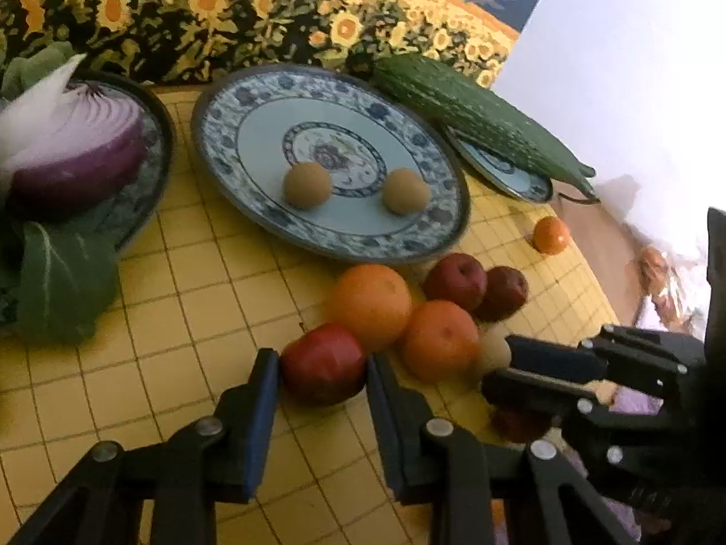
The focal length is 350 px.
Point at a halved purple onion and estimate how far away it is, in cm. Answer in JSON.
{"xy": [71, 149], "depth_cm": 9.0}
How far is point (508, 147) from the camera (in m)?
0.26
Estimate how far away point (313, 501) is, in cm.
11.0
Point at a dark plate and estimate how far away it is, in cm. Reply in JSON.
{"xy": [157, 166], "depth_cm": 14.7}
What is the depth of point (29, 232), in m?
0.09
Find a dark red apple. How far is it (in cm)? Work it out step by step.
Position in the image: (322, 363)
Edges: (285, 387), (363, 348)
Apparent size = sqrt((363 - 285)^2 + (387 - 348)^2) = 87 px
Real size ≈ 3.0 cm
Depth = focal length * real size / apparent size = 350 * 3.0 / 87 = 12.1 cm
